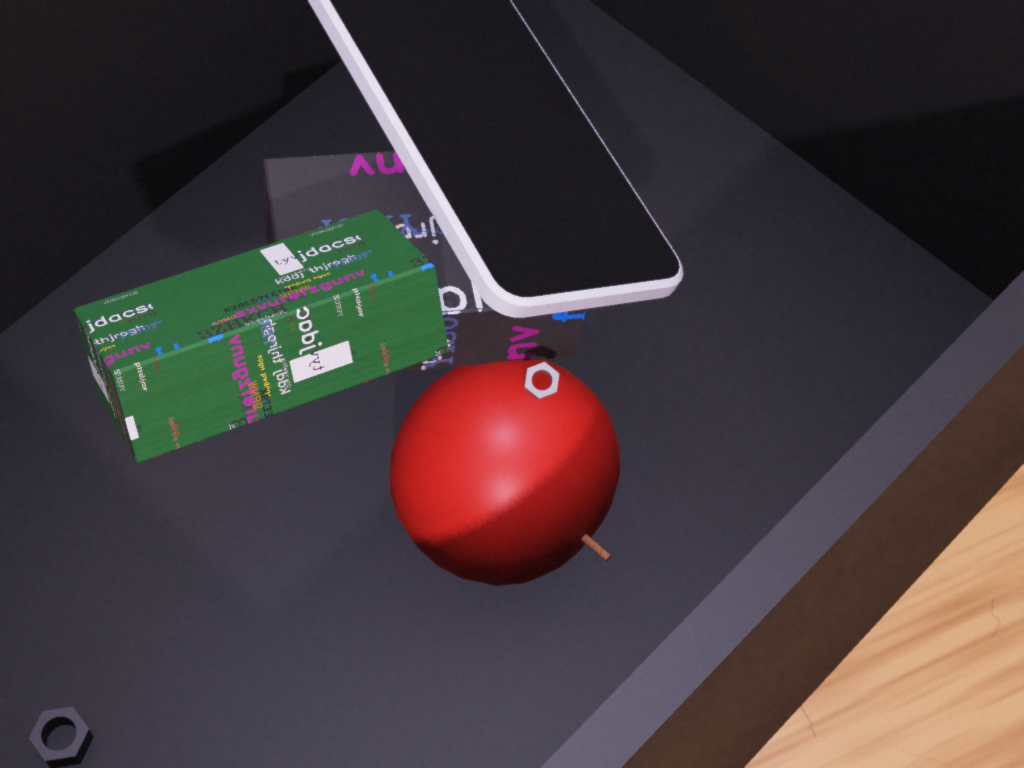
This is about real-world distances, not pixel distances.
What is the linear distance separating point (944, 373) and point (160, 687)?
0.901ft

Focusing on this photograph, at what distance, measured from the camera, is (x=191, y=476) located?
25.17 inches

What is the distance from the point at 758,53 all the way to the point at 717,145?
42 millimetres

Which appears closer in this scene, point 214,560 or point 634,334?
point 214,560

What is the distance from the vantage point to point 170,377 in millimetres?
497

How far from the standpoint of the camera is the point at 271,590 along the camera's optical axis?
0.62 m

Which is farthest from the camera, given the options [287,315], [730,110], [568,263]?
[730,110]

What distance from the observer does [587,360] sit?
0.66 meters

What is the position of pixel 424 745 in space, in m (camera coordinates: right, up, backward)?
(-0.027, -0.113, -0.596)

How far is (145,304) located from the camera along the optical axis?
0.52m

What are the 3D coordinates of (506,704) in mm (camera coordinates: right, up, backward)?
(-2, -101, -602)

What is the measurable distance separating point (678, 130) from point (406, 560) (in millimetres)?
197

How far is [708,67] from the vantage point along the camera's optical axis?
0.70 meters

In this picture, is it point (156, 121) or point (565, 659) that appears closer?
point (565, 659)

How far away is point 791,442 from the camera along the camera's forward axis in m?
0.65

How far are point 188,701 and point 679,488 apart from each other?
0.17 metres

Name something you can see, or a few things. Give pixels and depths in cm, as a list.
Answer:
- box (261,333): 50.3 cm

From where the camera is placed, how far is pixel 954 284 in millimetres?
676
